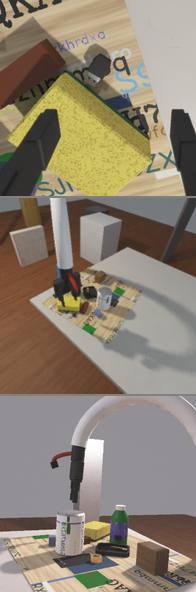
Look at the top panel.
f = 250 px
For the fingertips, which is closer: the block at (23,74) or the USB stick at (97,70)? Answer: The USB stick is the closer one.
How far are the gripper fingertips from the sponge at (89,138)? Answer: The sponge at (89,138) is 9.8 cm away.
